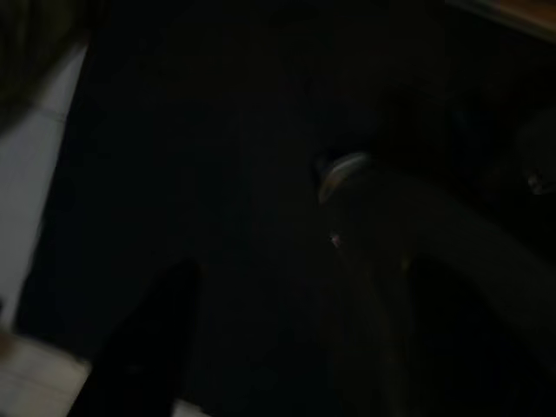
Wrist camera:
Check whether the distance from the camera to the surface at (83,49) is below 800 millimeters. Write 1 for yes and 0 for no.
1

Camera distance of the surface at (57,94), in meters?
0.641 meters

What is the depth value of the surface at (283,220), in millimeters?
655 millimeters

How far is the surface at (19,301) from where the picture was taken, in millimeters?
748 millimeters

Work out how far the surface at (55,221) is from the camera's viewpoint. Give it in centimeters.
69.9 centimeters

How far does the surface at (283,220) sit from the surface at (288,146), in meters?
0.134 meters

